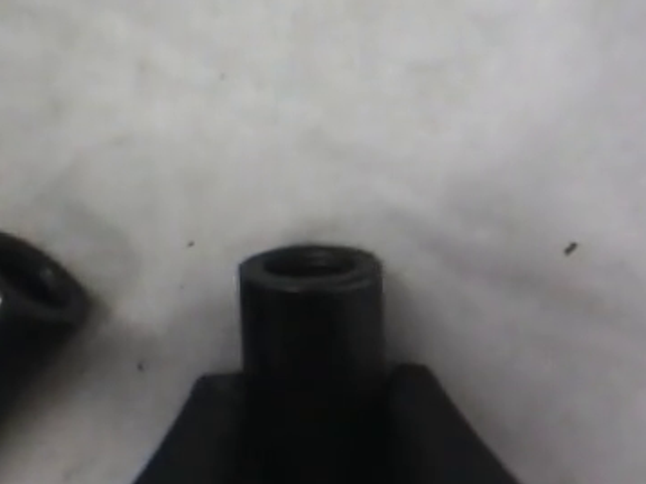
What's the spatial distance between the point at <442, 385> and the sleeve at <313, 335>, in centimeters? ~2.5 cm
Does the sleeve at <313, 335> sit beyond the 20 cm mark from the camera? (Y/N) N
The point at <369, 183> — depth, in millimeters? ~114 mm
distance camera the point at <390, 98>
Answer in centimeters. ~11.2 cm
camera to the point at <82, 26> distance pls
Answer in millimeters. ~108 mm
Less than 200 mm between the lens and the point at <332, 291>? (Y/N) Y
